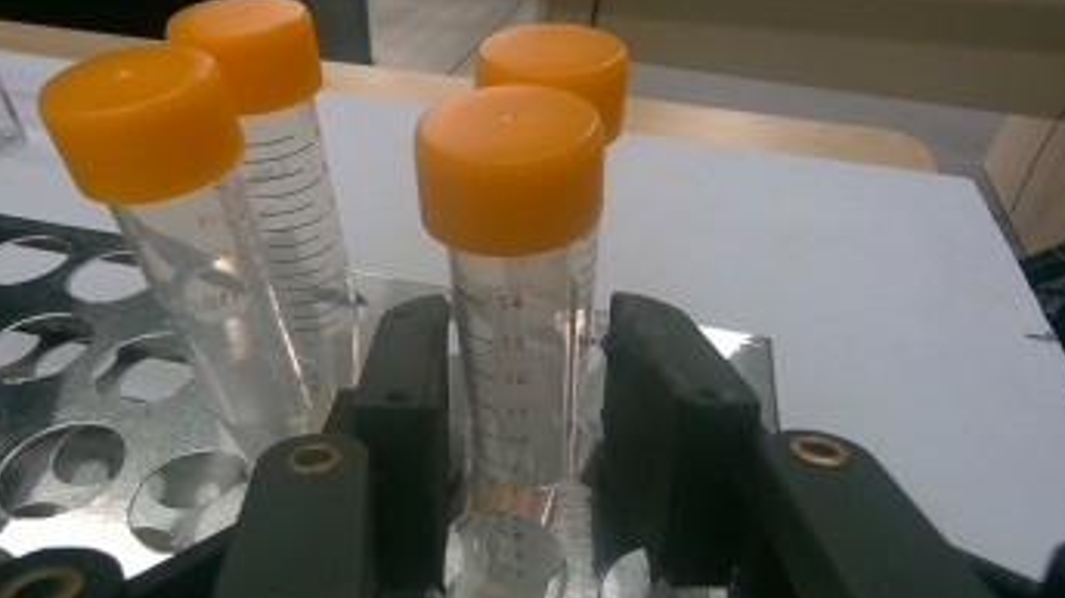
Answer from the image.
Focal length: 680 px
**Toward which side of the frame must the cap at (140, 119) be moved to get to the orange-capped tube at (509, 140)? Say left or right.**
Right

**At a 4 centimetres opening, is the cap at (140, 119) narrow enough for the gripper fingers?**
Yep

